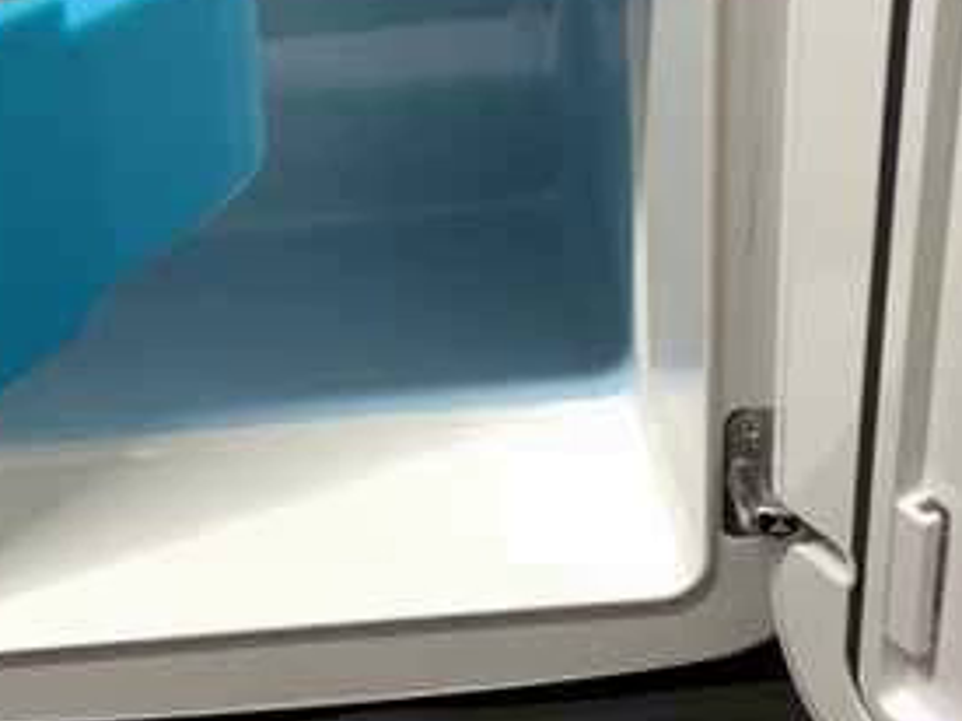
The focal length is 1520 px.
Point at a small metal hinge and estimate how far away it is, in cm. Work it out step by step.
Pixel: (750, 435)
Edges: (734, 415), (767, 537)
Size in the image = √((767 − 734)² + (537 − 415)²) = 126 px
Real size ≈ 2.9 cm
Depth = focal length × real size / size in the image = 1520 × 2.9 / 126 = 35.0 cm
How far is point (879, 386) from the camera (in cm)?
29.8
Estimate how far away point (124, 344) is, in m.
0.49
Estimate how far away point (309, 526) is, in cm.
40.2
